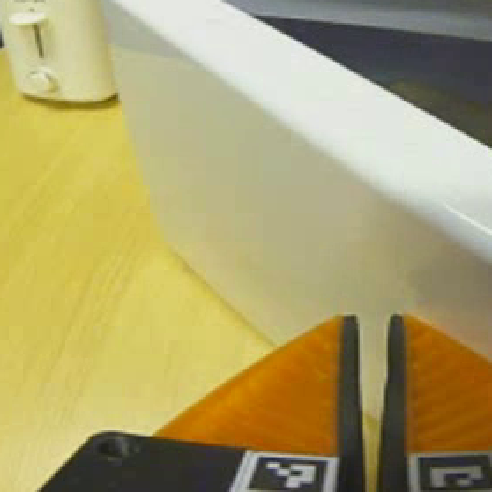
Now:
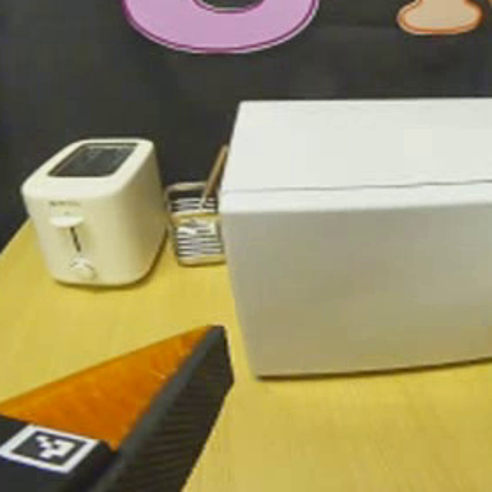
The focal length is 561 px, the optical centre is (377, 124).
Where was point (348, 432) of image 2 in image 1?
[272, 342]
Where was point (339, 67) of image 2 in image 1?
out of view
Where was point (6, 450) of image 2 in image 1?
on the gripper
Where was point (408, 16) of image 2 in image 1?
out of view
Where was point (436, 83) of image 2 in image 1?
out of view
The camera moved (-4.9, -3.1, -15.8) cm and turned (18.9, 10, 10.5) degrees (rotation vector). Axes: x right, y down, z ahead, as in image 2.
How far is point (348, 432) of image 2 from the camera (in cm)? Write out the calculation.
Same point in image 1: (272, 342)
Lens distortion: too large to triangulate
Estimated depth ≈ 38.7 cm
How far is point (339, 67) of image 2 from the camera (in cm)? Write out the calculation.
Same point in image 1: out of view, so can't triangulate
Estimated depth ≈ 76.7 cm
